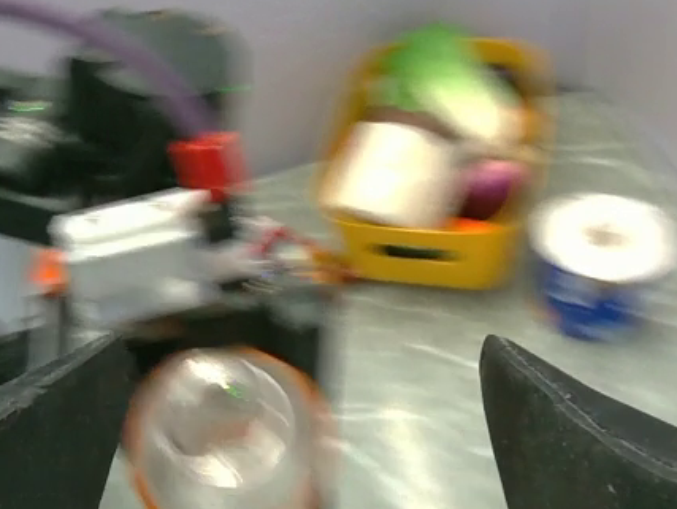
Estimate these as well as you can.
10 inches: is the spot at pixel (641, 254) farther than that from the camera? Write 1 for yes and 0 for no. 1
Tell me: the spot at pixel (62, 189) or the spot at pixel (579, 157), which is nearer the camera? spot at pixel (62, 189)
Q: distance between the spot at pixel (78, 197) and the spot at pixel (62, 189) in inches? 0.3
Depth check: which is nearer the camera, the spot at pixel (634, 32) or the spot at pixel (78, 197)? spot at pixel (78, 197)
